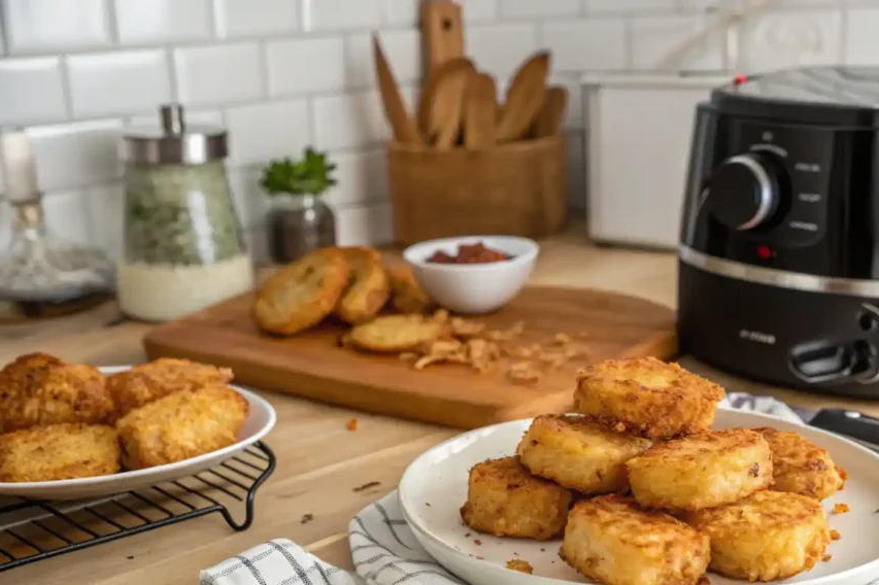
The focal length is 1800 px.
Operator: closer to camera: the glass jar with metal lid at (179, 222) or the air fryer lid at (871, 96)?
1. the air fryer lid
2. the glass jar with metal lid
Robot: 1. the air fryer lid
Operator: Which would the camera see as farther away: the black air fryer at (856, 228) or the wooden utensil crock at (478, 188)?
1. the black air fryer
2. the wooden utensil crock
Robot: 2. the wooden utensil crock
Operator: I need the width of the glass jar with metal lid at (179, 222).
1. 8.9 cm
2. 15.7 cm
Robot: 1. 8.9 cm
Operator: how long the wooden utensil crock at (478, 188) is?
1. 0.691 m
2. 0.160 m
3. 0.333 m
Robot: 2. 0.160 m
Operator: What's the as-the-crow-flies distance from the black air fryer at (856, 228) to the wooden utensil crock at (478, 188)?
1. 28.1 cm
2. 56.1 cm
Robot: 2. 56.1 cm
